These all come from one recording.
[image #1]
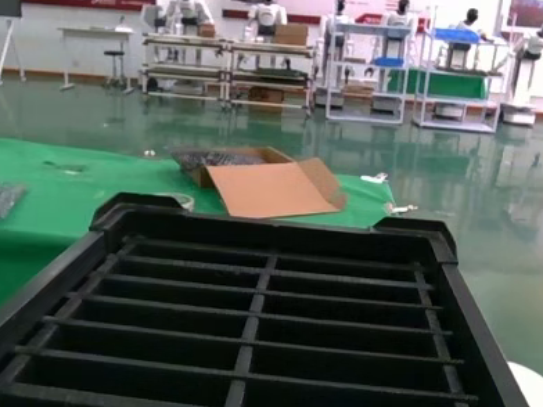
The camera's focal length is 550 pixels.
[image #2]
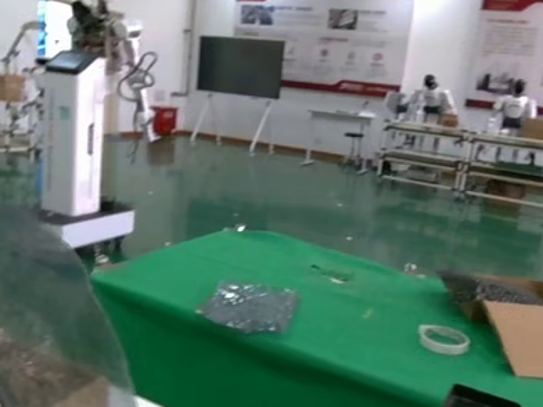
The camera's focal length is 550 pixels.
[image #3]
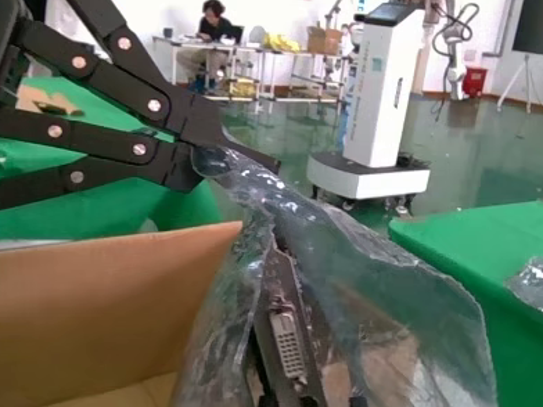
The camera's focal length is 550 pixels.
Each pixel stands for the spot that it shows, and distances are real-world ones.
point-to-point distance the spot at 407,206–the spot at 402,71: 0.81 m
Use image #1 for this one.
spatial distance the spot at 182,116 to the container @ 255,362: 5.62 m
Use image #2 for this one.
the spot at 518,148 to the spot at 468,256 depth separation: 1.92 m
